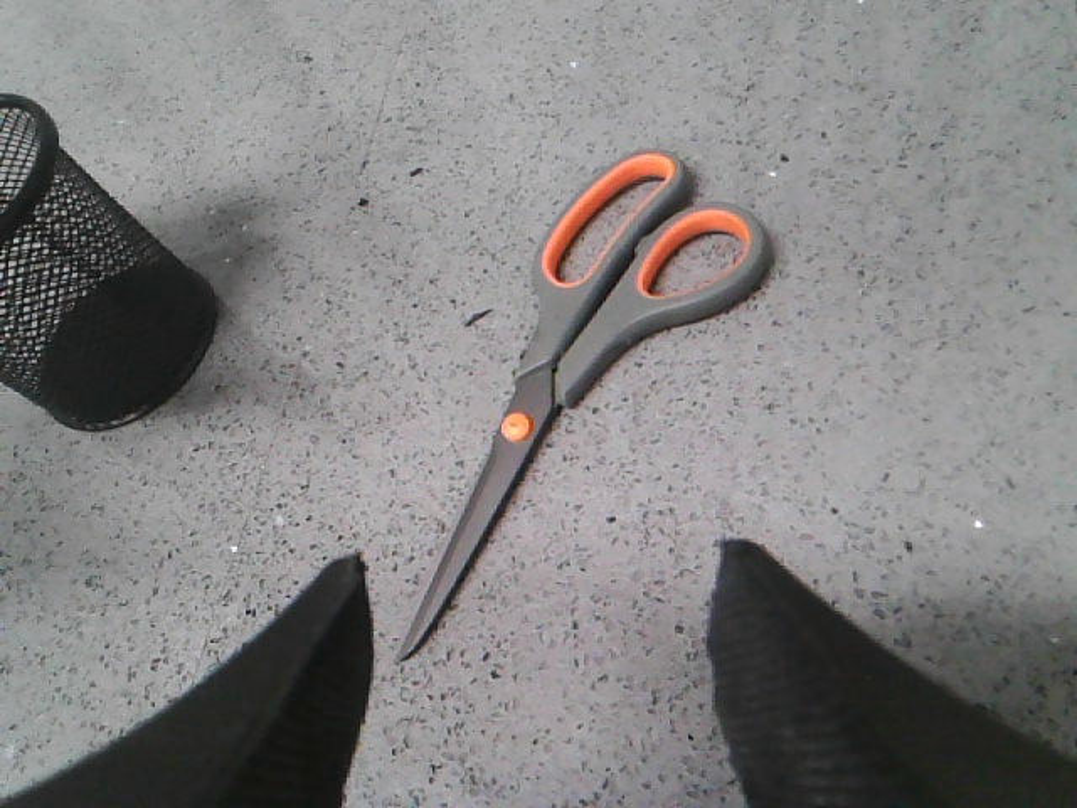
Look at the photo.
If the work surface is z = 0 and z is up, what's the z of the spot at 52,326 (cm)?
about 5.1 centimeters
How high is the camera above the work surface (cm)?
about 24.1 centimeters
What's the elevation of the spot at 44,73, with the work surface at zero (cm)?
about 0.0 centimeters
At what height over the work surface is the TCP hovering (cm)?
about 12.8 centimeters
